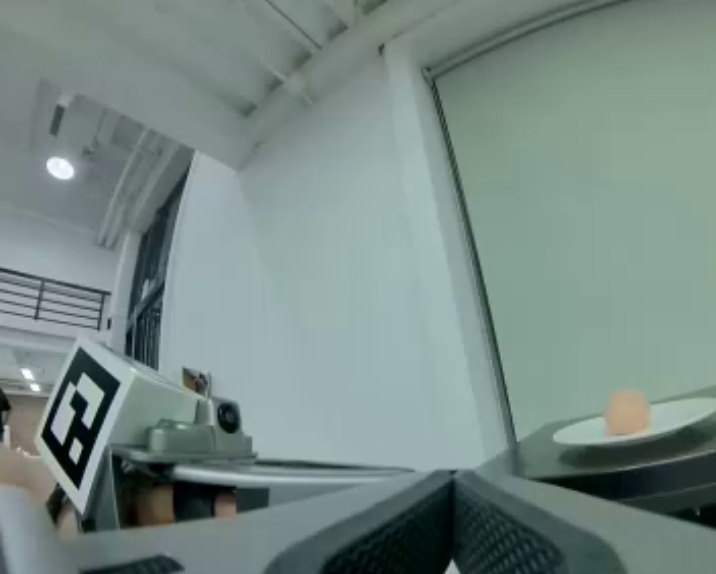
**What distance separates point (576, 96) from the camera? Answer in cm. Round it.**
around 78 centimeters

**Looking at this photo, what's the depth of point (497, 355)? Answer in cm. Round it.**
around 81 centimeters

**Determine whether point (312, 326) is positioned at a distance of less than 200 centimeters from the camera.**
yes

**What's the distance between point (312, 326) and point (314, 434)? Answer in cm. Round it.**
around 39 centimeters

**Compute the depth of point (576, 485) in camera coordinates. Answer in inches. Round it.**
around 6 inches

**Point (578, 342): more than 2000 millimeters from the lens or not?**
no

